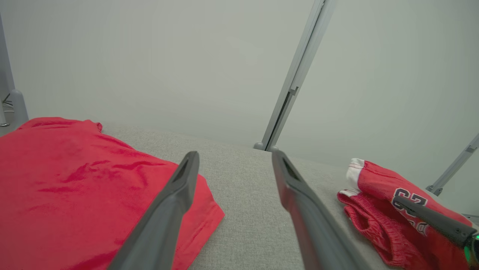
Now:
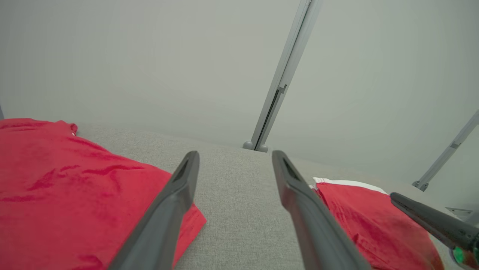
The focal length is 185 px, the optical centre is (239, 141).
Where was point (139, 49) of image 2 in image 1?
[156, 52]
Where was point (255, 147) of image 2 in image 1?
[266, 148]
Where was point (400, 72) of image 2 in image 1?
[414, 74]
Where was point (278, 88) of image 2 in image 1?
[290, 90]
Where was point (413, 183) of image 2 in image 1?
[427, 188]
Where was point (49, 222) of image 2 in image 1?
[84, 211]
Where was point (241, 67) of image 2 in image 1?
[254, 69]
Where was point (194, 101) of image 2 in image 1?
[207, 102]
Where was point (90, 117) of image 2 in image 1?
[109, 117]
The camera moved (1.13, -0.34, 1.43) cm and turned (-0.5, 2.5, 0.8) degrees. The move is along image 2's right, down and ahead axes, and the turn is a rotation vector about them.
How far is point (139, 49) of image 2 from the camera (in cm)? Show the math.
Match in image 1: (156, 52)
Lens distortion: small
Without the rotation = (156, 52) rotated by (0.5, -2.5, -0.8) degrees = (144, 49)
Shift in x = 144 - 139 = 5 px, too small to triangulate
Depth ≈ 57.2 cm
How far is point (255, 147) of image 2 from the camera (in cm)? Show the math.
Match in image 1: (266, 148)
Lens distortion: small
Without the rotation = (266, 148) rotated by (0.5, -2.5, -0.8) degrees = (258, 146)
Shift in x = 258 - 255 = 3 px, too small to triangulate
Depth ≈ 81.5 cm
